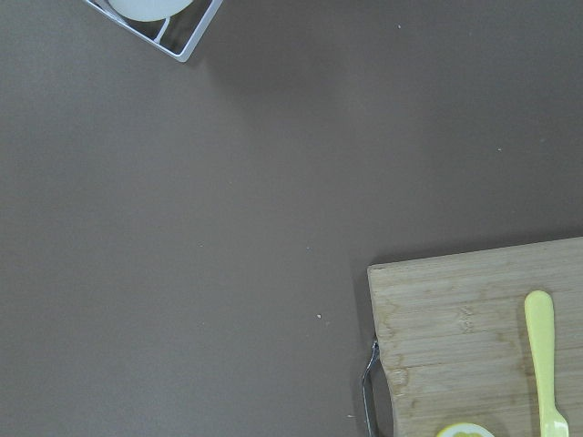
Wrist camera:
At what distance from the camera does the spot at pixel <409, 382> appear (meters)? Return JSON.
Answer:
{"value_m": 0.348}
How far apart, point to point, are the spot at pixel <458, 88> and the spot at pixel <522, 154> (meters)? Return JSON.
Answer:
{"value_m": 0.077}
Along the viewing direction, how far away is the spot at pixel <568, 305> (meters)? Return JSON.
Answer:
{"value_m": 0.340}
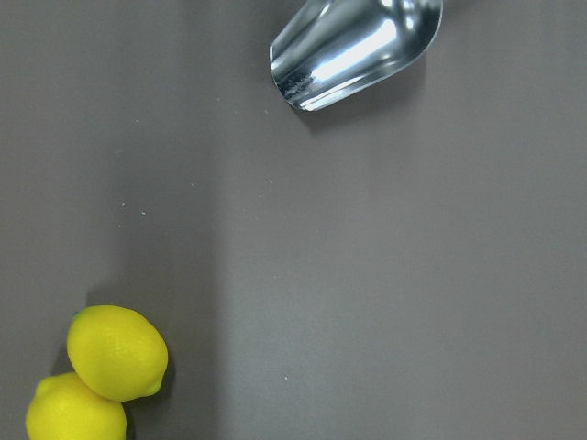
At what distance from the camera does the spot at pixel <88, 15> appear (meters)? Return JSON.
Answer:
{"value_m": 0.373}
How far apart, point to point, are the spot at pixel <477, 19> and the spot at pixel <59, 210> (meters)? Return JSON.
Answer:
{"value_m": 0.409}
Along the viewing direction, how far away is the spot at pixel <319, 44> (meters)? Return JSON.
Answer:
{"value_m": 0.354}
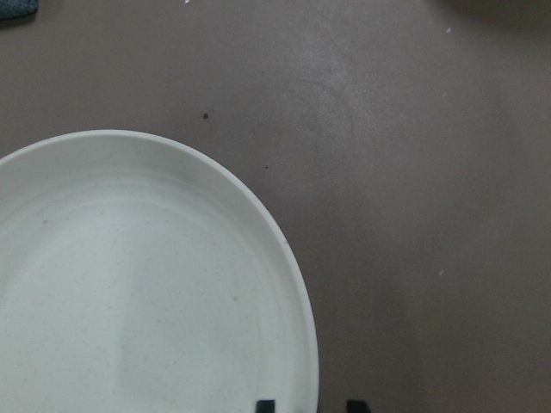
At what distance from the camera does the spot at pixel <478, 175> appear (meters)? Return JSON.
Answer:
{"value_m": 0.182}
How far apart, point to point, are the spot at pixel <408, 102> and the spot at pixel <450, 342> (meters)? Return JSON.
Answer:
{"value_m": 0.112}
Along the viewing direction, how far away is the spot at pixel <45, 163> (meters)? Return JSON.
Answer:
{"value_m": 0.186}
